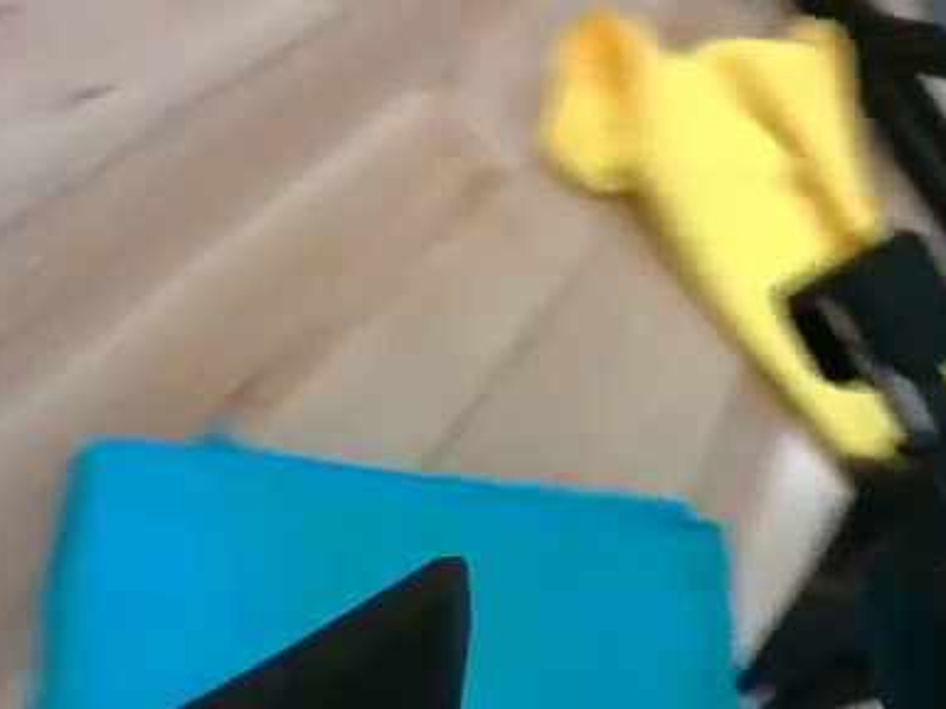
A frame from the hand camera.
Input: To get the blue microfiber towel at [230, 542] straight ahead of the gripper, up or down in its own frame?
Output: down
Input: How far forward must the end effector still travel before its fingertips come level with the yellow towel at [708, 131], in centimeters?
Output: roughly 30.4 cm
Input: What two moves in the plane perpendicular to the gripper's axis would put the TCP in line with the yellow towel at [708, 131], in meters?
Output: right by 0.046 m and up by 0.069 m
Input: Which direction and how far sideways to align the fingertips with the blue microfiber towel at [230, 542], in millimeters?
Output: left by 99 mm
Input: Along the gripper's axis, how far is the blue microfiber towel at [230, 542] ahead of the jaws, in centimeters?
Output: roughly 8.1 cm
